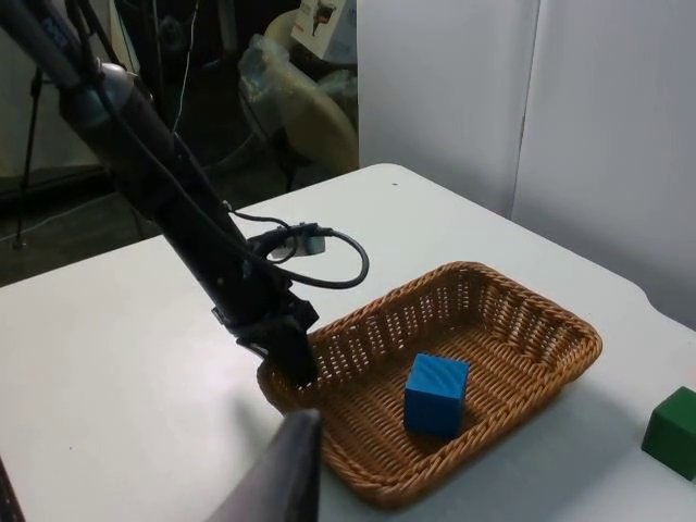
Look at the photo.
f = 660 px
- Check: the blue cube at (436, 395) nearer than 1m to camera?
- Yes.
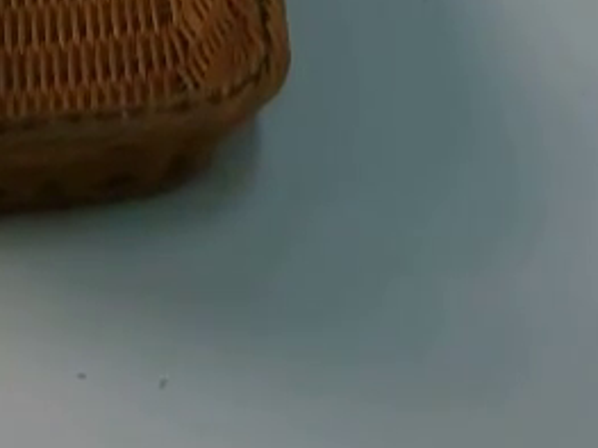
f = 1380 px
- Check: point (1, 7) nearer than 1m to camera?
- Yes.
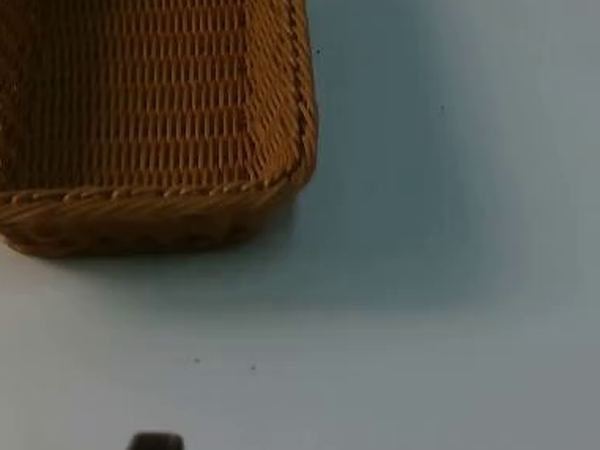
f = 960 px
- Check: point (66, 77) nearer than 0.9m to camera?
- Yes.
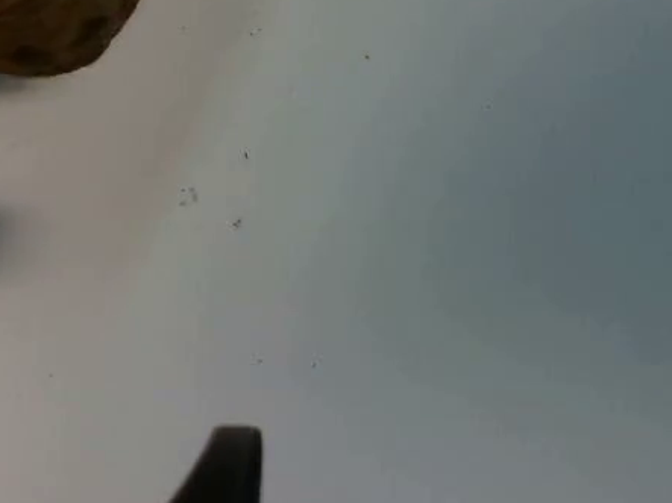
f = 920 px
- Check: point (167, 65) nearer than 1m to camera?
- Yes.
